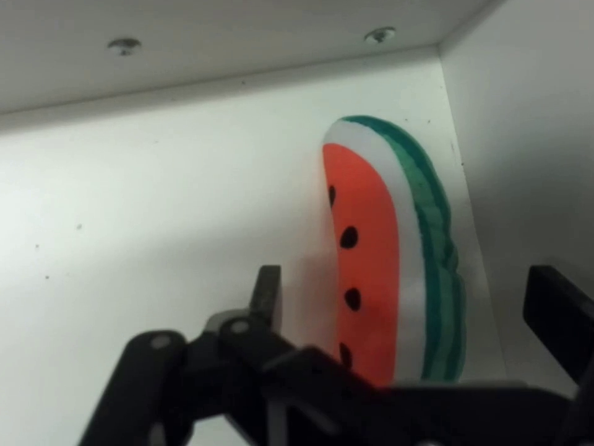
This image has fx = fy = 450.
Tell me if the watermelon at pixel [373, 260] is farther away than the spot at pixel [195, 124].
A: No
B: Yes
Answer: A
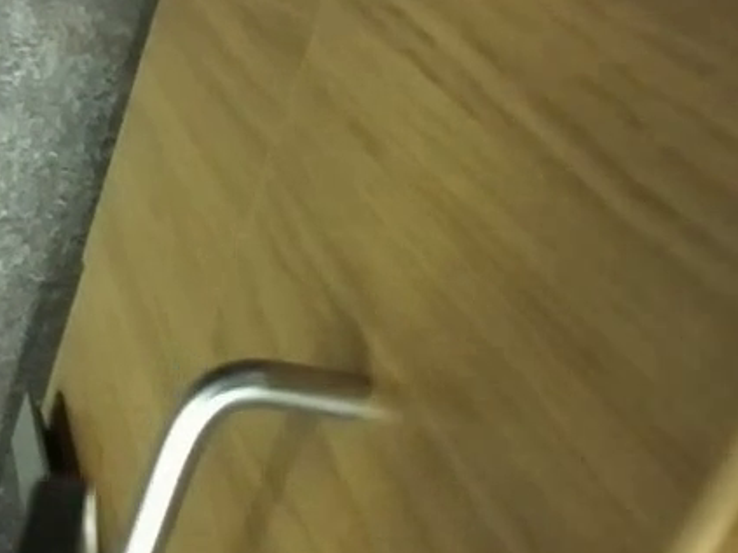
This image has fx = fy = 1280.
Tell me if the spot at pixel [110, 498] is farther away than the spot at pixel [2, 489].
A: No
B: Yes
Answer: A
